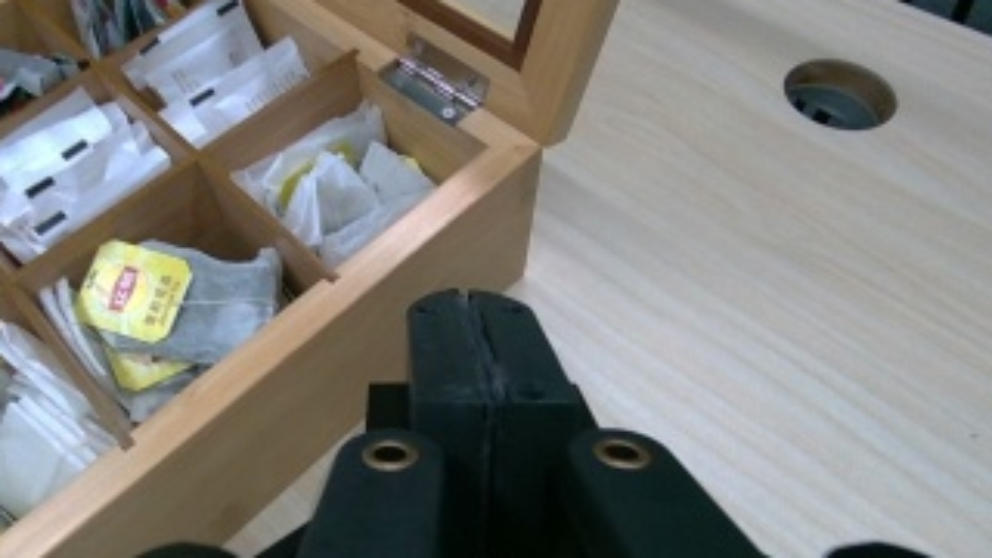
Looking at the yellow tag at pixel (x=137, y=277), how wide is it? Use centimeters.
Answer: 3.0 centimeters.
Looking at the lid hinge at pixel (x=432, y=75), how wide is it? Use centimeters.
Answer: 1.8 centimeters.
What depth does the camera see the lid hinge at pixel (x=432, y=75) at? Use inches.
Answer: 9.3 inches.
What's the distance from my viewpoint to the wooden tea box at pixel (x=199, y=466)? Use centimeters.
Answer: 18.4 centimeters.
